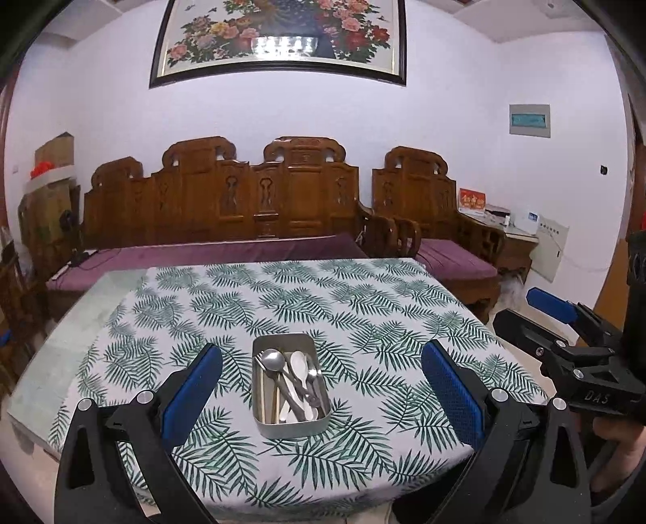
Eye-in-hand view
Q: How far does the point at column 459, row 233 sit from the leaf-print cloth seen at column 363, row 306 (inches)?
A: around 54.4 inches
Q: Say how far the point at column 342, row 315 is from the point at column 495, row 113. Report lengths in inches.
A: around 89.9 inches
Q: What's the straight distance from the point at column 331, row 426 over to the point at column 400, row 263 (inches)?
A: around 30.3 inches
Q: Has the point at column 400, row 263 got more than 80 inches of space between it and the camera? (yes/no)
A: no
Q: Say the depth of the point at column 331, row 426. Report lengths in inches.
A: around 14.3 inches
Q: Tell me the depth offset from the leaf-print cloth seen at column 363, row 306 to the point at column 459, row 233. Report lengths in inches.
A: around 37.6 inches
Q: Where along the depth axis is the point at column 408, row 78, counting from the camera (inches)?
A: around 51.7 inches
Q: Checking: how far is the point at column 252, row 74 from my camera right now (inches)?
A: around 46.5 inches
